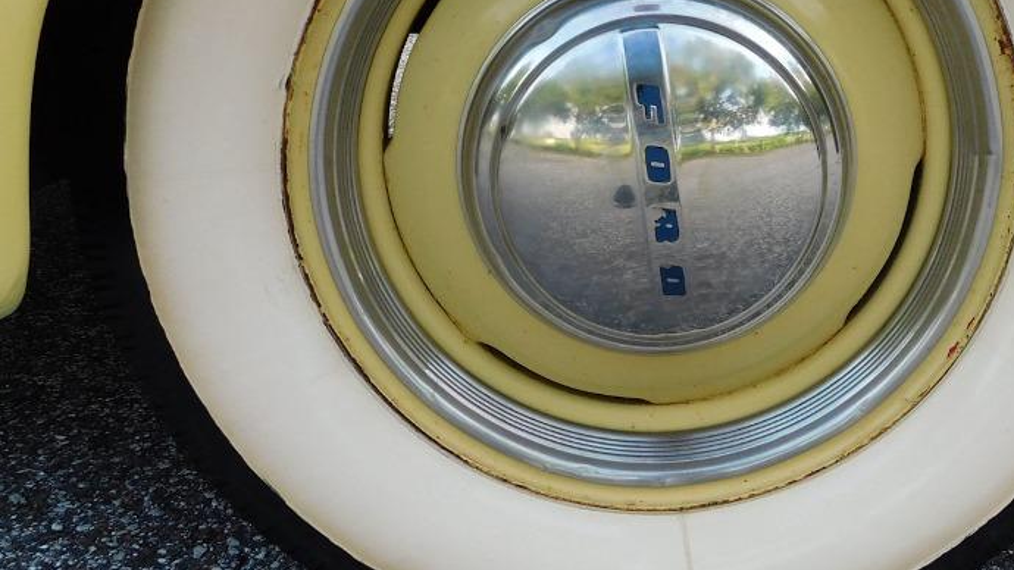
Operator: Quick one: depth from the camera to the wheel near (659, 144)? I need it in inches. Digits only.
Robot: 33.0
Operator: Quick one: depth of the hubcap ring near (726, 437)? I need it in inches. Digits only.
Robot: 37.0
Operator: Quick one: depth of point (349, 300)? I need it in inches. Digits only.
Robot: 35.2
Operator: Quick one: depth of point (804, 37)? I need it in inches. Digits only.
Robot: 34.2
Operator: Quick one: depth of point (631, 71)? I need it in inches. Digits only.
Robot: 33.0
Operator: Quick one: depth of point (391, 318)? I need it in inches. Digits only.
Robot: 36.2
